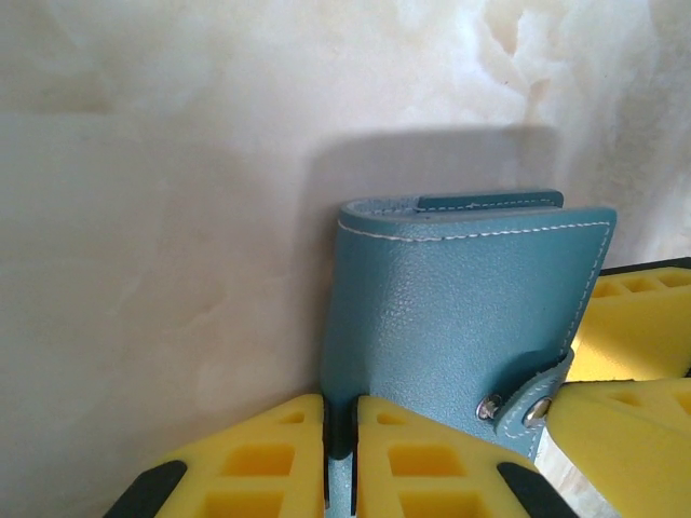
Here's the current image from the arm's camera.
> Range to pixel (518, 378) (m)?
About 0.106 metres.
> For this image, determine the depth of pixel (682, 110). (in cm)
About 16.6 centimetres.
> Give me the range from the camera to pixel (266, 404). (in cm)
About 8.9 centimetres.
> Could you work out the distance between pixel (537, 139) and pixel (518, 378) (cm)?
About 6.3 centimetres.
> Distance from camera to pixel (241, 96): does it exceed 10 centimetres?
No.
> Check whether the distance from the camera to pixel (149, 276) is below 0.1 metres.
Yes.
